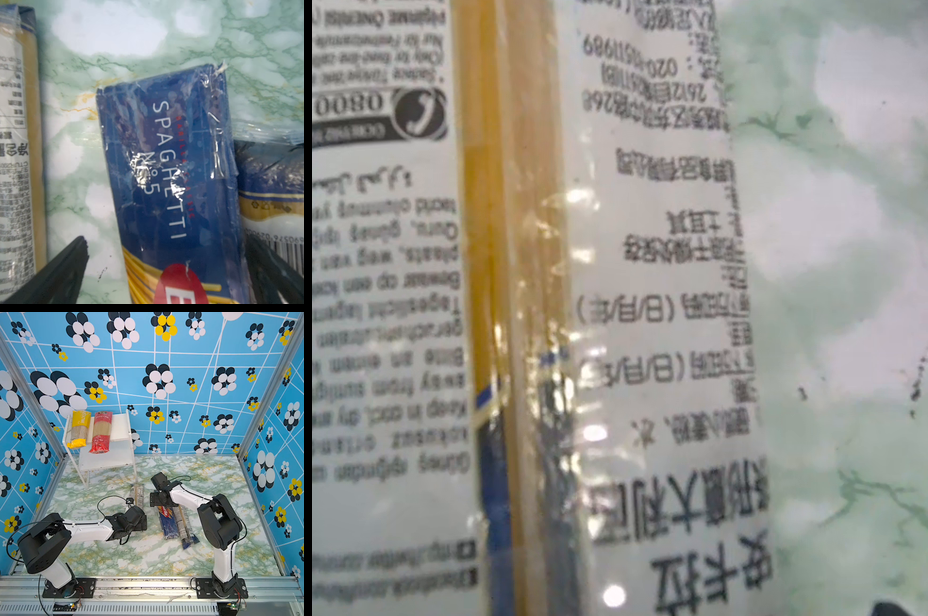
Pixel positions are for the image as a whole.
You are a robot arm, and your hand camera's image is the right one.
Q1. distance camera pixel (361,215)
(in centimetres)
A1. It's about 7.7 cm away.

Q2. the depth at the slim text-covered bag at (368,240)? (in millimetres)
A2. I'd say 77 mm.

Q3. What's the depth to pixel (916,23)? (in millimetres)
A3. That's 145 mm.

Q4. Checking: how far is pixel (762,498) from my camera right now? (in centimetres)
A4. About 9.2 cm.

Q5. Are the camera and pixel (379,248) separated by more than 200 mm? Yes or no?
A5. No.

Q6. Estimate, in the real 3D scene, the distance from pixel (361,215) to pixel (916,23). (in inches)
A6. 5.0 in

